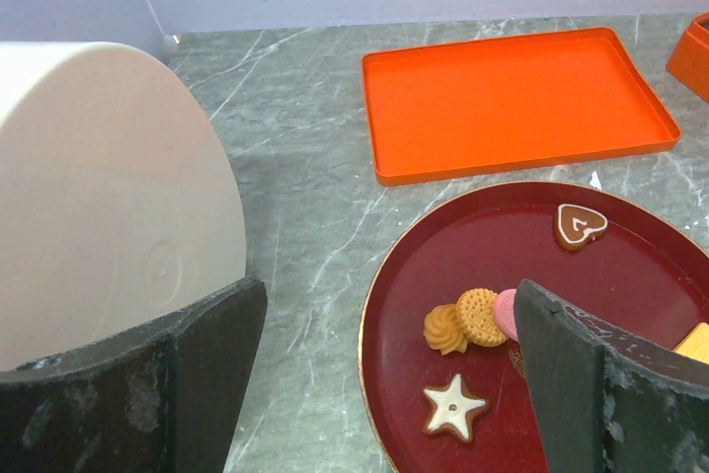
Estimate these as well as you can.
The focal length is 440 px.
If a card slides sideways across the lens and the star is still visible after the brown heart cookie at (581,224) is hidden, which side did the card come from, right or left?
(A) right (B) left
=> A
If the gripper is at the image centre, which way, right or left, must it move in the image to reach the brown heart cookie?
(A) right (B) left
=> A
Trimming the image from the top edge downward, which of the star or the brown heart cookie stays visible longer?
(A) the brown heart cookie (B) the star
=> B
